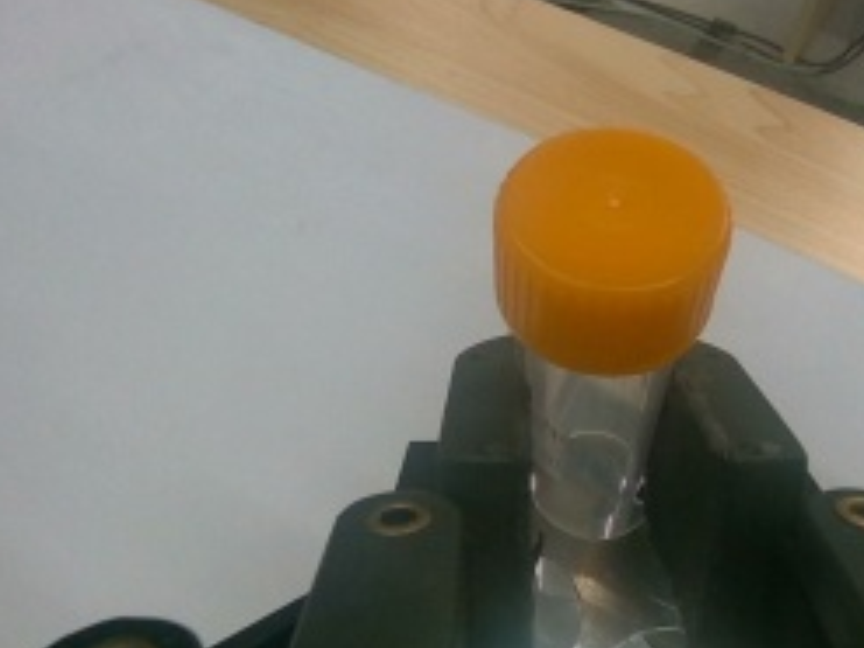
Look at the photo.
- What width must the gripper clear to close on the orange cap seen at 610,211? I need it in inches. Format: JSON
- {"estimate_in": 0.7}
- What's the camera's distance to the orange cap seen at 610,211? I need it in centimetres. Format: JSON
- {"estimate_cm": 6.0}
